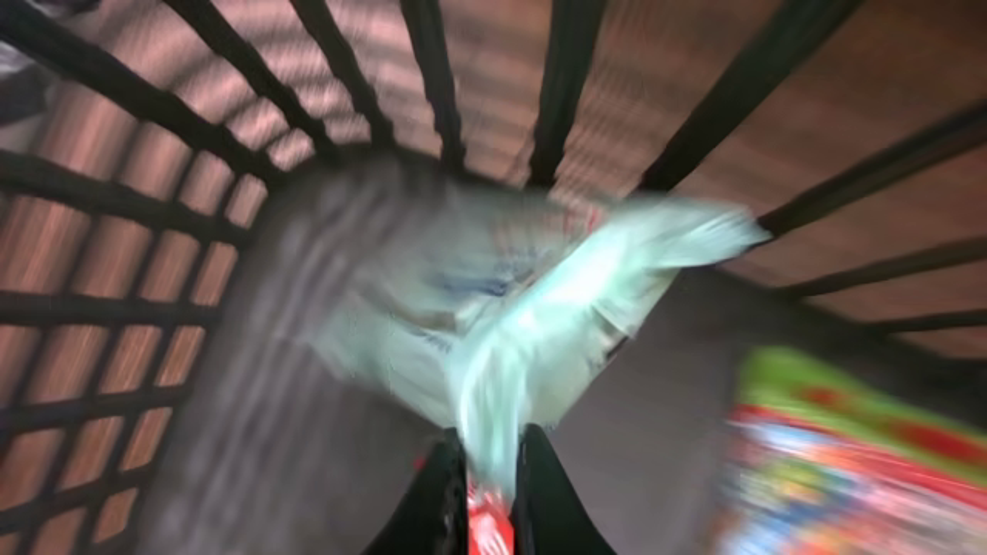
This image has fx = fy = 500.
What is the full left/right, up/down, forward/back move of the jaws toward the colourful snack bag at [858, 470]?
Answer:
13.1 cm to the right, 6.8 cm down and 5.9 cm forward, gripper frame.
